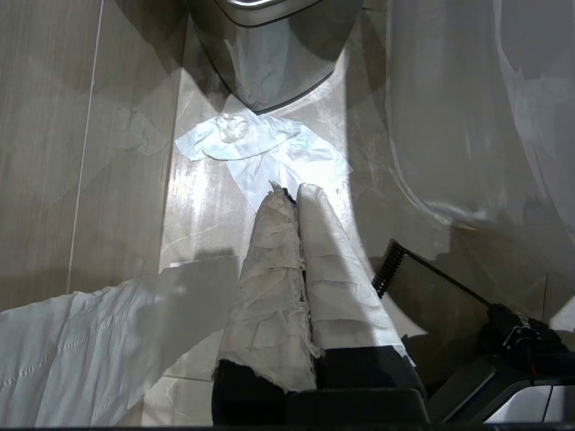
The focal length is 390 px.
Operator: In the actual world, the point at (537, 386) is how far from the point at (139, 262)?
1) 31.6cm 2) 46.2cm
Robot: 2
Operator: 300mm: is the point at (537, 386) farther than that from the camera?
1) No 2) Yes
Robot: 2
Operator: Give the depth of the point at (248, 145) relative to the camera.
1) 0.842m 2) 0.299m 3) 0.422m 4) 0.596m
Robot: 4
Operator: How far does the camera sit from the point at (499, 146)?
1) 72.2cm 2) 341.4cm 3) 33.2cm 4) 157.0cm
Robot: 3
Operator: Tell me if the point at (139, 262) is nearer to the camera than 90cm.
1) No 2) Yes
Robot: 2
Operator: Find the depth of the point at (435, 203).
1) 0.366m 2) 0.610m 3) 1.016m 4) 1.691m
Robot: 2
